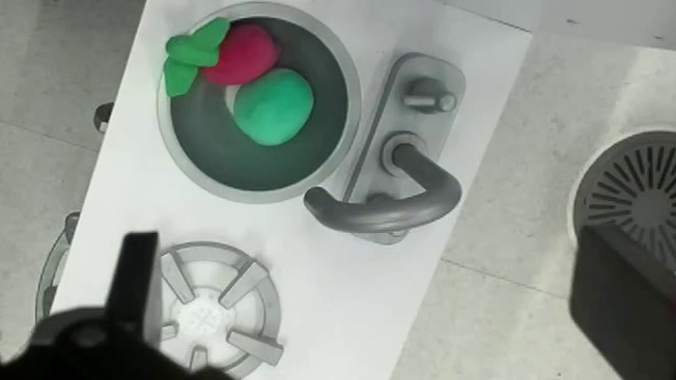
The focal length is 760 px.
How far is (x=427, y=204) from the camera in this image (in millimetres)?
482

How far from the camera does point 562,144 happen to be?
1.094 metres

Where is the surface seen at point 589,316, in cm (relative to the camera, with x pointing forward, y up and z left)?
(16.5, -2.6, -5.1)

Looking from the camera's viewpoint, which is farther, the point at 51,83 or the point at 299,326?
the point at 51,83

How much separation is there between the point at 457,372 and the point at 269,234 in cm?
63.8

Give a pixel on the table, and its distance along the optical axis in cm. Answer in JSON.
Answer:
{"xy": [338, 300], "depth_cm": 65.8}

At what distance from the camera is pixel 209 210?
61.7 centimetres

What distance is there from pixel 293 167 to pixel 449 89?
0.136 metres

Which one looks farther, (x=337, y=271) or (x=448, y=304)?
(x=448, y=304)

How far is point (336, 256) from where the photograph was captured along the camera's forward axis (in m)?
0.646

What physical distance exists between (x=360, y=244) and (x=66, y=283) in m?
0.249

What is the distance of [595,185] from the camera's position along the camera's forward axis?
1.066 metres

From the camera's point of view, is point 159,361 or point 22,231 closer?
point 159,361

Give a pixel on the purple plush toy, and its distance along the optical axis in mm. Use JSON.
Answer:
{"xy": [245, 55], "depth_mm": 578}

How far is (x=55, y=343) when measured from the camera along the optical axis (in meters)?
0.108

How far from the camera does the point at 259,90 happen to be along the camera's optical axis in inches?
23.67

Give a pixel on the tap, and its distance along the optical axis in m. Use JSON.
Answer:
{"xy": [393, 215], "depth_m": 0.475}

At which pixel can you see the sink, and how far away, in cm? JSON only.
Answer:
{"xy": [235, 167], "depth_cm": 61.6}

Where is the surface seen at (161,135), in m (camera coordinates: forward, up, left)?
(0.594, 0.044, 0.141)

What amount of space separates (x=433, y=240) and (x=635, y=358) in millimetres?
508

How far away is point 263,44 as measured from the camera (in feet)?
1.905
